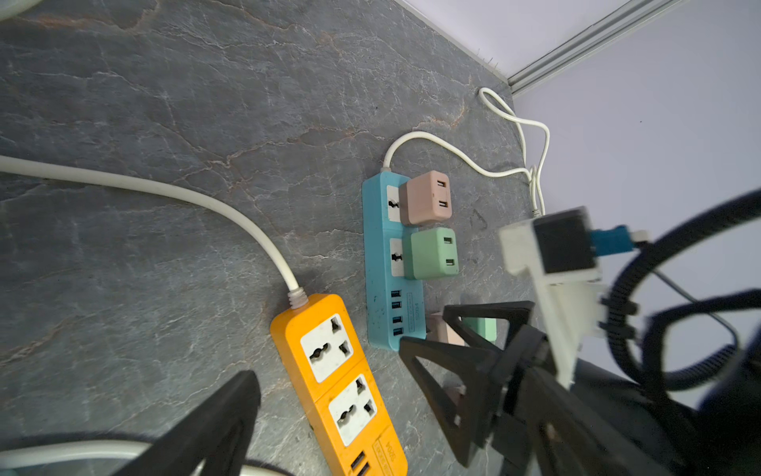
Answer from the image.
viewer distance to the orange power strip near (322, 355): 195 millimetres
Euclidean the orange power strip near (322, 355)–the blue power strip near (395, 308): 80 millimetres
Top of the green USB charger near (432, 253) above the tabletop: 76 millimetres
